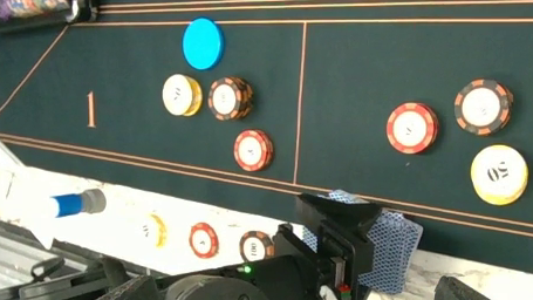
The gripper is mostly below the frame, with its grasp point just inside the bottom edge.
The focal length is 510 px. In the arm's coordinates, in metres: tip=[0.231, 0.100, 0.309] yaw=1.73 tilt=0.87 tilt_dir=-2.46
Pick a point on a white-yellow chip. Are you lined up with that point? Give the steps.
White-yellow chip: at (500, 171)
Spot straight below the gripper: (496, 196)
Offset right in the picture ≈ 0.002 m
Offset up in the picture ≈ 0.019 m
Picture right, in the arm's axes = (cos(yaw), sin(yaw)) = (cos(1.73), sin(1.73)) = (-0.159, 0.987)
Picture up, in the arm's axes = (-sin(yaw), cos(yaw)) = (-0.987, -0.159)
Move = offset right · picture right + offset up · picture up = 0.002 · (-0.159, 0.987) + 0.019 · (-0.987, -0.159) = (-0.019, -0.001) m
Goal = tip + move = (0.231, 0.100) + (-0.019, -0.001) = (0.212, 0.099) m
Length of the move = √((-0.019)² + (-0.001)²) = 0.019 m
Lined up (within 0.02 m)? 0.019 < 0.02, so yes
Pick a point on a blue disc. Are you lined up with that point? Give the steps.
Blue disc: at (204, 36)
Spot straight below the gripper: (496, 196)
Offset right in the picture ≈ -0.293 m
Offset up in the picture ≈ 0.148 m
Picture right, in the arm's axes = (cos(yaw), sin(yaw)) = (cos(1.73), sin(1.73)) = (-0.159, 0.987)
Picture up, in the arm's axes = (-sin(yaw), cos(yaw)) = (-0.987, -0.159)
Move = offset right · picture right + offset up · picture up = -0.293 · (-0.159, 0.987) + 0.148 · (-0.987, -0.159) = (-0.099, -0.313) m
Goal = tip + move = (0.231, 0.100) + (-0.099, -0.313) = (0.132, -0.213) m
Length of the move = √((-0.099)² + (-0.313)²) = 0.328 m
Lined up (within 0.02 m)? 0.328 ≥ 0.02, so no
